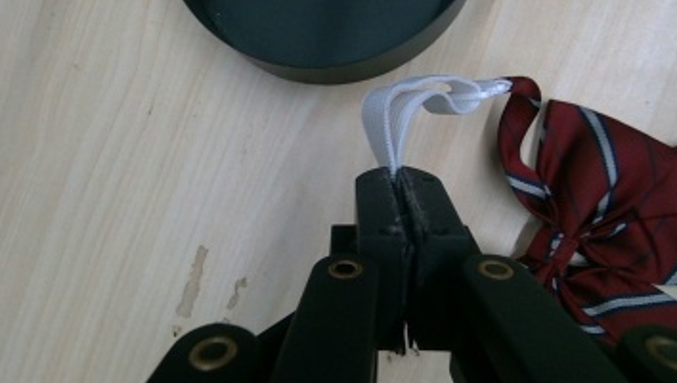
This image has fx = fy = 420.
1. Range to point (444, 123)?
Approx. 19.8 cm.
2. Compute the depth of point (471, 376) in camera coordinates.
Approx. 6.9 cm.
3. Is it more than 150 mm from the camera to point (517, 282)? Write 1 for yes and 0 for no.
0
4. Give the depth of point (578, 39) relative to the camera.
Approx. 18.7 cm.
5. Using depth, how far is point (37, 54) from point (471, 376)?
Approx. 27.8 cm.
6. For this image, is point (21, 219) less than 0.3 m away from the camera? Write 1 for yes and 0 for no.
1
